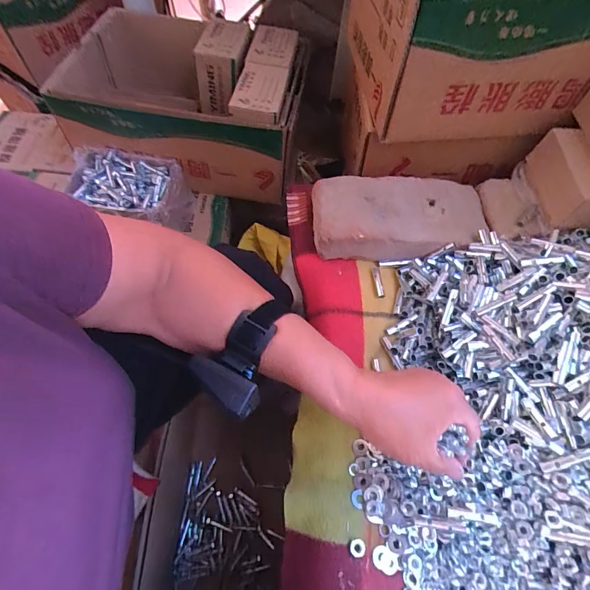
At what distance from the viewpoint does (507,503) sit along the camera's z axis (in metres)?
0.336

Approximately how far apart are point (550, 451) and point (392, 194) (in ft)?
1.120

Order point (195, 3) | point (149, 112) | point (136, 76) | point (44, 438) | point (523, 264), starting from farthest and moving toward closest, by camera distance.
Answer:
point (195, 3), point (136, 76), point (149, 112), point (523, 264), point (44, 438)

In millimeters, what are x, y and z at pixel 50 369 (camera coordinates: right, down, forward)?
(-185, 57, 271)

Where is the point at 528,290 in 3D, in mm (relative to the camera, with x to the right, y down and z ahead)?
(257, -5, 400)

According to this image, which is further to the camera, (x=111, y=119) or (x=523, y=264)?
(x=111, y=119)

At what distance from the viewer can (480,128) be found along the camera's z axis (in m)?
0.498

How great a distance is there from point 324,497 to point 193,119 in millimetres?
562

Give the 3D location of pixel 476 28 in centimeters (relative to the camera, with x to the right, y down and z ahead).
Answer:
(19.0, -28.0, 37.9)

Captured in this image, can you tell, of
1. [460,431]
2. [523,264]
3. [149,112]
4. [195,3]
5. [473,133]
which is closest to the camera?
[460,431]

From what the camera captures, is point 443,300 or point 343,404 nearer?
point 343,404

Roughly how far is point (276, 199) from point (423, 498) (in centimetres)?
54.2

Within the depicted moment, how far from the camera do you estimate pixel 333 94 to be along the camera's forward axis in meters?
0.852

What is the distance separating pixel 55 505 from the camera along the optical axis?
265 mm

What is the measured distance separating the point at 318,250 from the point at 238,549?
60.4 cm

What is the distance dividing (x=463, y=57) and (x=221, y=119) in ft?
1.149

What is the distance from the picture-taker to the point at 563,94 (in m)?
0.457

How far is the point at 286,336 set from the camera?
1.050 feet

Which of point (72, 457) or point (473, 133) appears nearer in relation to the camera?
point (72, 457)

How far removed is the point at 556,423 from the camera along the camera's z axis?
0.348 m

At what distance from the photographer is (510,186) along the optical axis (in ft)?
1.703

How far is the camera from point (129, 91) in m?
0.740

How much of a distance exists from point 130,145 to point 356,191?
16.59 inches
